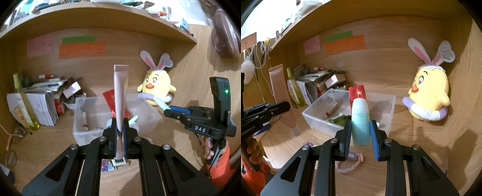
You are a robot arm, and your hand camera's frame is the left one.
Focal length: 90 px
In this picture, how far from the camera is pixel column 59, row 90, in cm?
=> 29.7 centimeters
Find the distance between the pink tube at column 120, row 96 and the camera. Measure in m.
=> 0.083 meters
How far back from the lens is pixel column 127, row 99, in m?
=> 0.391 meters
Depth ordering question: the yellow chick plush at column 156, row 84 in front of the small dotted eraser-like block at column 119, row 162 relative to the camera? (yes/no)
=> No
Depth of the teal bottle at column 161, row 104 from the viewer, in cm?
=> 21.0 centimeters
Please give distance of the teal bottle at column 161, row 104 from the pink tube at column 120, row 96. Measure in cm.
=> 16.2 centimeters
